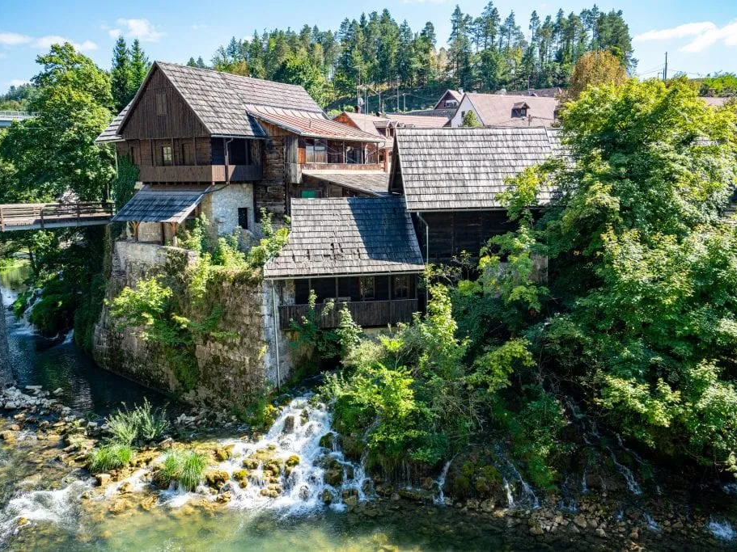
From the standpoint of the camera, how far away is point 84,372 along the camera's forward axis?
26776 millimetres

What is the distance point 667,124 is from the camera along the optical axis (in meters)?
19.0

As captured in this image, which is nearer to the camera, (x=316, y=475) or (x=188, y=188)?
(x=316, y=475)

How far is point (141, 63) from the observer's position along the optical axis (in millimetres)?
48628

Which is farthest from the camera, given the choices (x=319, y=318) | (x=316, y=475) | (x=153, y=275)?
(x=153, y=275)

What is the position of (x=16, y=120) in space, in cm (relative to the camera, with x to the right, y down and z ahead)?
(-1867, -824, 3323)

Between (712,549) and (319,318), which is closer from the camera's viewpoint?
(712,549)

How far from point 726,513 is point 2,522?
60.2ft

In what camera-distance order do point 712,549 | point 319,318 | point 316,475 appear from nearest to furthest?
point 712,549, point 316,475, point 319,318

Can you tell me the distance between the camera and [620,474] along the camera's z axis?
1670 centimetres

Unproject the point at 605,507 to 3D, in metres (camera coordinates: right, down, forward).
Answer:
(6.04, 5.92, 15.86)

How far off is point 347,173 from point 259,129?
14.8ft

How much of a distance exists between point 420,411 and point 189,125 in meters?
16.9

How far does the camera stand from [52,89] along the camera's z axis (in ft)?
104

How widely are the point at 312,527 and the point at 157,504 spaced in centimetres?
441

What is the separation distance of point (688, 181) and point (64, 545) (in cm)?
1943

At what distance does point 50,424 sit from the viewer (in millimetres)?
21579

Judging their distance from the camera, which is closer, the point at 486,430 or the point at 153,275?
the point at 486,430

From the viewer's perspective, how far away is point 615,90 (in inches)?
791

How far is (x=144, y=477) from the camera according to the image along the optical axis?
18.0 meters

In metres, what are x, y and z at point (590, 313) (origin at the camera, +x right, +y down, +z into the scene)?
(6.02, 1.01, 16.89)

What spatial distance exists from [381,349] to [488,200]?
673 cm

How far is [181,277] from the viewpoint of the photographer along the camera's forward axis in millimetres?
23348
